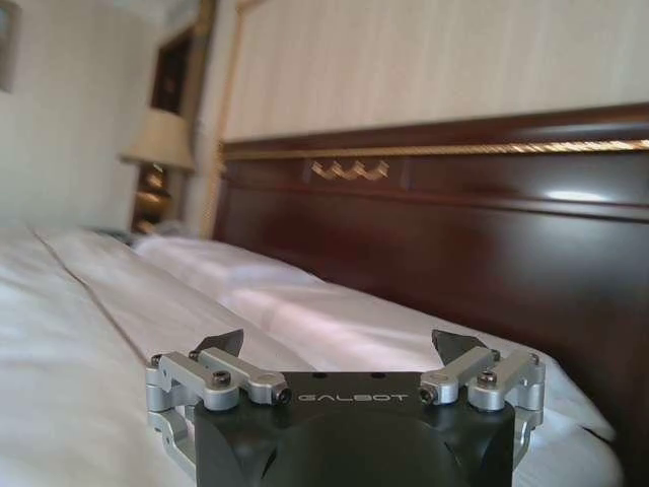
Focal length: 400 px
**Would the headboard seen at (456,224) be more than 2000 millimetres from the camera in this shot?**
no

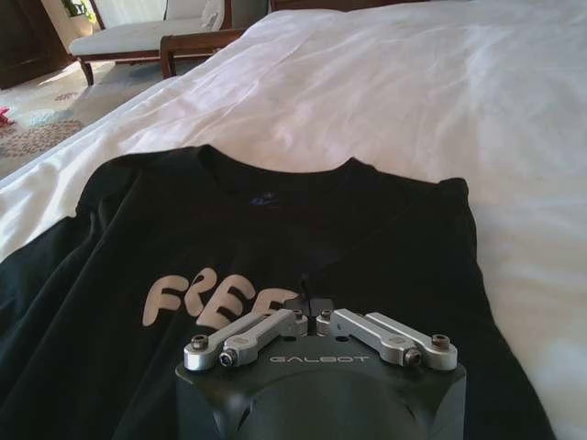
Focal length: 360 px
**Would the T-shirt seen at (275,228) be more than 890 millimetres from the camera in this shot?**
no

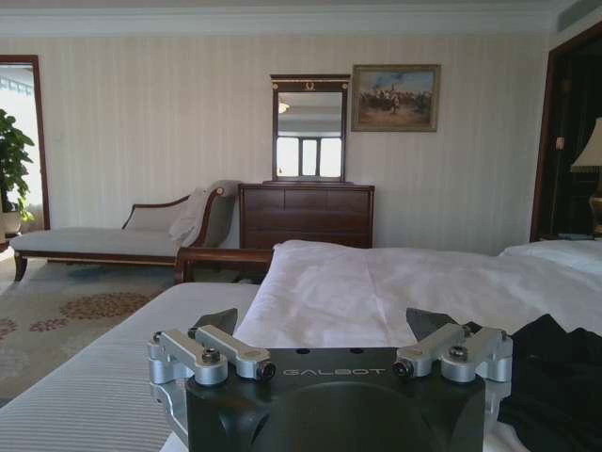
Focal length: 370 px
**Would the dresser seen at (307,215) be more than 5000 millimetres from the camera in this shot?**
no

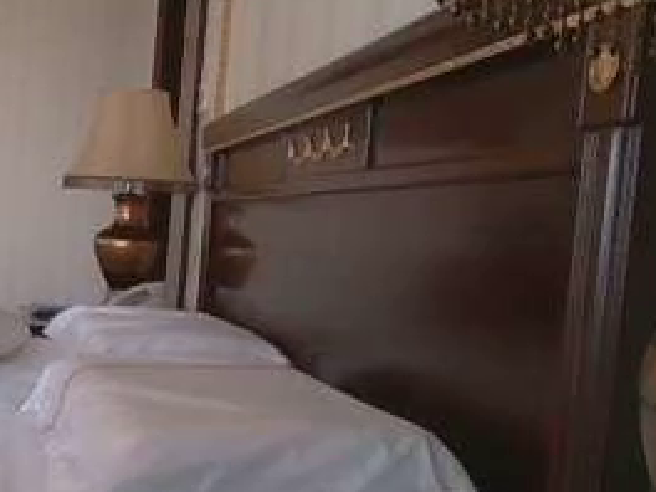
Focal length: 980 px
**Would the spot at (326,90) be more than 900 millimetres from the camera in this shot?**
yes

